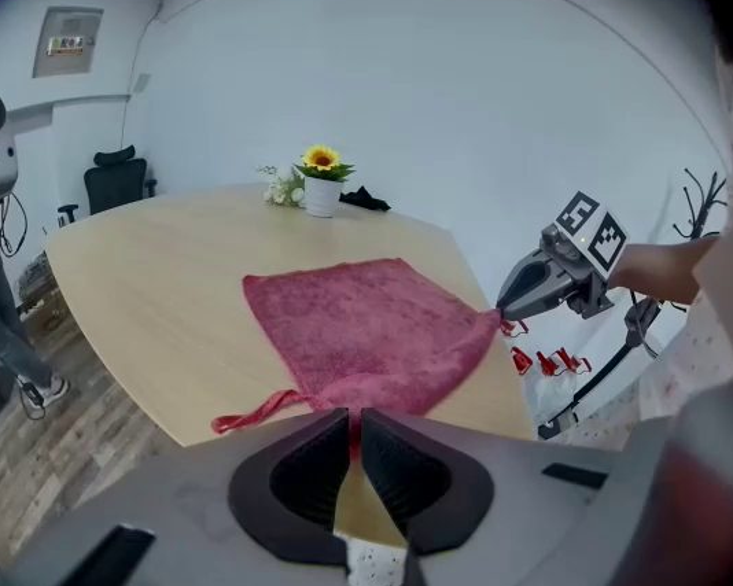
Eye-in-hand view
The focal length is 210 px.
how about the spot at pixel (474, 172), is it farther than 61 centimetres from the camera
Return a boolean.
true

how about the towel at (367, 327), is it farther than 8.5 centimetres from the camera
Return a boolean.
true

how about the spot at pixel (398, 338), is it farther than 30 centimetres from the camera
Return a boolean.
false

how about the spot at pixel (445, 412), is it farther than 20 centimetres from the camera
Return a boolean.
false

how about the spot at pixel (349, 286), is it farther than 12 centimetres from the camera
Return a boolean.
true

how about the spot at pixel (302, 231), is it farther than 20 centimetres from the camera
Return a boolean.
true

